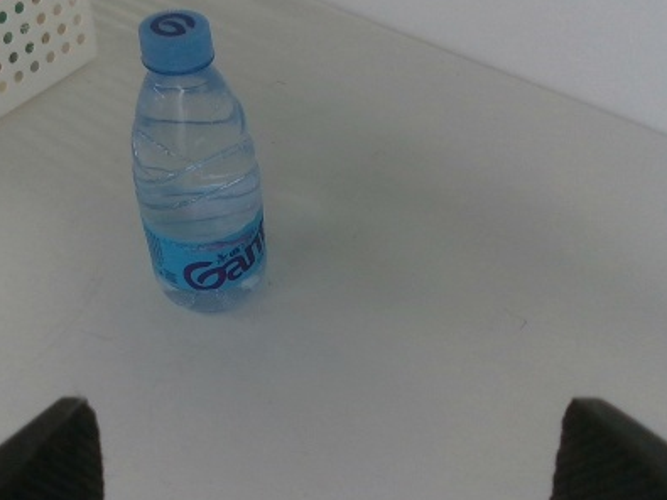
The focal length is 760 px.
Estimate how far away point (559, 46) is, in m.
0.554
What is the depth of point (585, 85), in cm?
55.6
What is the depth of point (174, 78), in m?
0.329
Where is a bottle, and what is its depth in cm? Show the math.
Location: (200, 169)
Endpoints: (131, 170), (253, 151)
Apparent span = √((253 − 131)² + (170 − 151)²) = 123 px
Real span ≈ 6.0 cm
Depth = focal length × real span ÷ apparent span = 760 × 6.0 ÷ 123 = 37.1 cm
